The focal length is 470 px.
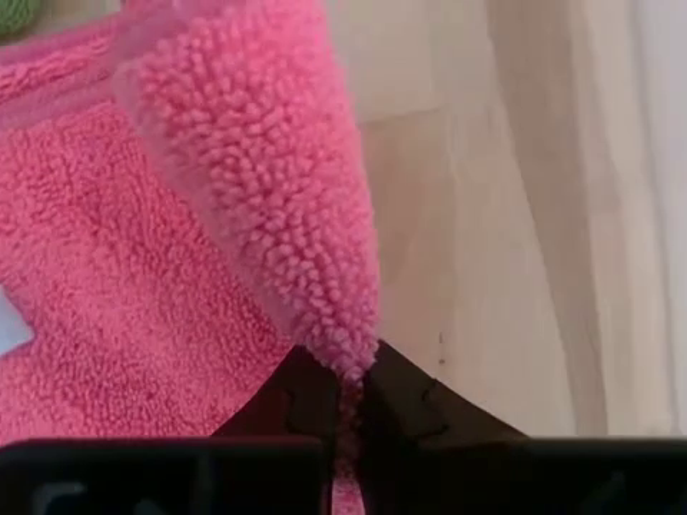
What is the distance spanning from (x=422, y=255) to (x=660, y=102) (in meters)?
0.094

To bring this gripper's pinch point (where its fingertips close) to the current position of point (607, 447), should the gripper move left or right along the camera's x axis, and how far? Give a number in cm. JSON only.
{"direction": "right", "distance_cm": 2.1}

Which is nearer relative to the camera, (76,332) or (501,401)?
(76,332)

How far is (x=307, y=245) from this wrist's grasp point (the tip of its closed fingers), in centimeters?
3.1

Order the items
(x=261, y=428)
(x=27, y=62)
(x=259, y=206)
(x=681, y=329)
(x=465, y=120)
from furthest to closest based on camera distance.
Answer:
(x=681, y=329) → (x=465, y=120) → (x=27, y=62) → (x=259, y=206) → (x=261, y=428)

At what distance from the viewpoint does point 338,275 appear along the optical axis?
9.0 cm

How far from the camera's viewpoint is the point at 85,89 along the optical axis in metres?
0.117

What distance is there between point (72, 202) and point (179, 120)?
5.6cm

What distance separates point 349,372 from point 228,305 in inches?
2.15

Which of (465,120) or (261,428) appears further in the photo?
(465,120)

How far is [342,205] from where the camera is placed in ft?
0.304

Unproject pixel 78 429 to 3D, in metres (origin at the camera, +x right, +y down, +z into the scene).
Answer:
(-0.075, 0.049, 0.124)

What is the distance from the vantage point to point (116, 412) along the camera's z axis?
12.6 cm

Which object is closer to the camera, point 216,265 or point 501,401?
point 216,265

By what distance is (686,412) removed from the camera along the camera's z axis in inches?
7.27

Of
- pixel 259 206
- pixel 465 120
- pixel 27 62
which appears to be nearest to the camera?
pixel 259 206

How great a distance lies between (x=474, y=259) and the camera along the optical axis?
159 mm

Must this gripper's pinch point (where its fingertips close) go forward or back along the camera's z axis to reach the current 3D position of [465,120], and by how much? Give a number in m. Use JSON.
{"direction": "forward", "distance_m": 0.042}

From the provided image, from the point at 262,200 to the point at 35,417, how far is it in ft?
0.315

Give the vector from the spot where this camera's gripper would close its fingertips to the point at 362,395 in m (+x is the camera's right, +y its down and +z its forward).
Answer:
(0.003, 0.005, -0.028)

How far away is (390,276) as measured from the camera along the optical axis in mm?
154

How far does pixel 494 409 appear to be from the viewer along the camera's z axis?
0.169 metres

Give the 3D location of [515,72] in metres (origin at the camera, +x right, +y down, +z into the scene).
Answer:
(0.054, -0.059, 0.152)

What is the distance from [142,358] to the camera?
126 millimetres

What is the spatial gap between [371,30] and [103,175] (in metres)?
0.089

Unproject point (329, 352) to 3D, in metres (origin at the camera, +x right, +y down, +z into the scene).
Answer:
(-0.003, 0.017, 0.083)

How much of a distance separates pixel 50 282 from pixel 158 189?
0.040m
